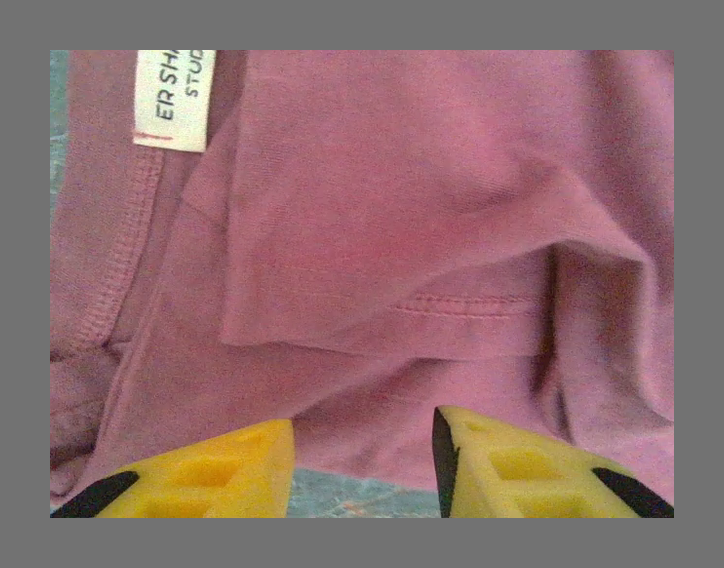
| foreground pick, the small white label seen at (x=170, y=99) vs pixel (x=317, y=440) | the small white label seen at (x=170, y=99) |
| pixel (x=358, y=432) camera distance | 12.5 cm |
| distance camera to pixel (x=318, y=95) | 9.1 cm |
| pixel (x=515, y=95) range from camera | 9.8 cm |
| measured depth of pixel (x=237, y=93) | 9.6 cm |
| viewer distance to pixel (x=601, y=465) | 6.3 cm |
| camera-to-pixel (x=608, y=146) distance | 9.9 cm |
